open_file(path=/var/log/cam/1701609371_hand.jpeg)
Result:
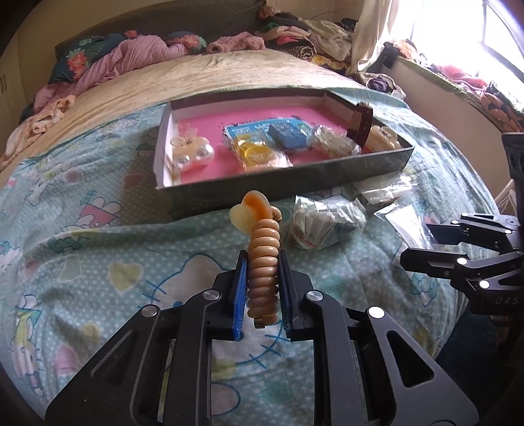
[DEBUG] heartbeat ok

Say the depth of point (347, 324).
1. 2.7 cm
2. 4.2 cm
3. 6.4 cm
3.
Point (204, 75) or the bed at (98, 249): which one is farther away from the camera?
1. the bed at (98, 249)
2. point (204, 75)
2.
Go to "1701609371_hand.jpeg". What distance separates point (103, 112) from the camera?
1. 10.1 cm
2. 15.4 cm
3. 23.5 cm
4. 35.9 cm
4.
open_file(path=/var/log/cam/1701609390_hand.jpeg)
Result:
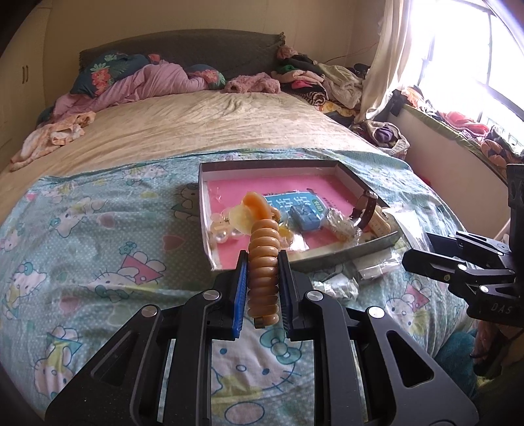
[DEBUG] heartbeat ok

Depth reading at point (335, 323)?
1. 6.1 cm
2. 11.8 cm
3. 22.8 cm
1.
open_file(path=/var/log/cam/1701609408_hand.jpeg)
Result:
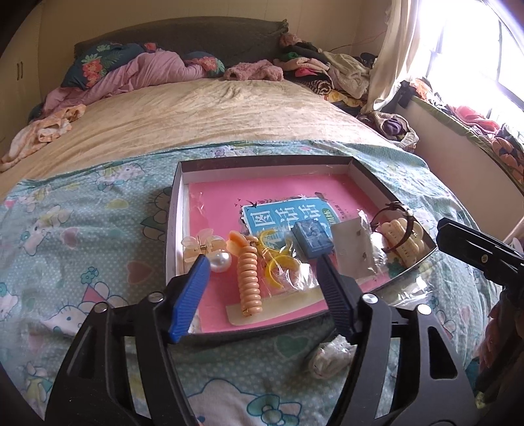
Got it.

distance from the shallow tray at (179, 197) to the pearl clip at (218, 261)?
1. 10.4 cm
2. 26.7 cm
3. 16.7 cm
1.
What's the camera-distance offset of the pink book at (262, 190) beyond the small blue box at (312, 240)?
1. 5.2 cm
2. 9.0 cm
2.
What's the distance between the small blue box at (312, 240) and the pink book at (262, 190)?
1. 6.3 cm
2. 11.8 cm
2.
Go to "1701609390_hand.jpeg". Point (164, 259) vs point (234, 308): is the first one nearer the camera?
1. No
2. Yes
1.
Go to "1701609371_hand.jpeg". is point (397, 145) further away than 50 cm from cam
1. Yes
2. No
2.
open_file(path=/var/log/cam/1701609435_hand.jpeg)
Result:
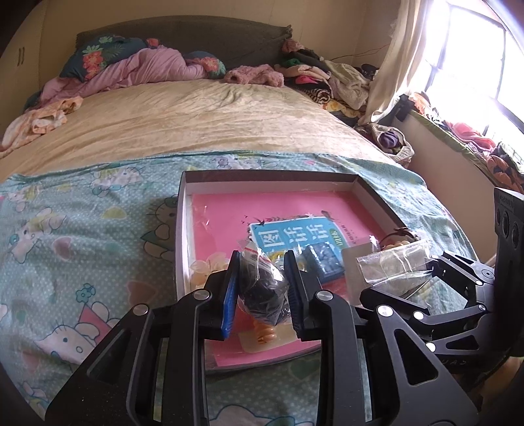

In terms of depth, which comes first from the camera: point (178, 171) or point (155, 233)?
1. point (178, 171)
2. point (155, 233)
2.
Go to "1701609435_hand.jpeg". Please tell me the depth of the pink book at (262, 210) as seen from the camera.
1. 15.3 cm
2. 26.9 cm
2.
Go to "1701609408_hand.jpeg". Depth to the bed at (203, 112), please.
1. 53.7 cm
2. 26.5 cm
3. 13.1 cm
1.
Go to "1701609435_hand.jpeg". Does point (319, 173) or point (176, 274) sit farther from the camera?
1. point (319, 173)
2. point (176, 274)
1.
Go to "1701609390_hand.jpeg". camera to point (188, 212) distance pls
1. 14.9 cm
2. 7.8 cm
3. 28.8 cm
3.
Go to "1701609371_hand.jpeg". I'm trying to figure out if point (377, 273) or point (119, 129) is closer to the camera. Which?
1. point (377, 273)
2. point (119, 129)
1.
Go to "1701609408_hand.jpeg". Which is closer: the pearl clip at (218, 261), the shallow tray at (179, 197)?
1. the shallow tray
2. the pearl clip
2.
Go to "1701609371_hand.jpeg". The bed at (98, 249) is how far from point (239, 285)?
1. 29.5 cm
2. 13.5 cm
2.
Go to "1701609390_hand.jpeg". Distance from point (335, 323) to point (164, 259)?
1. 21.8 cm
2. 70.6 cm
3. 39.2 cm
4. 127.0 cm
1.
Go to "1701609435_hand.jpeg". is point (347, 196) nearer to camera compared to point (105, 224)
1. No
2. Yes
1.
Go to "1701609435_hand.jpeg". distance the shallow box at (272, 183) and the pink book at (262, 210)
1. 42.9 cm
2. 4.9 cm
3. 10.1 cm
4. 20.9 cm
2.
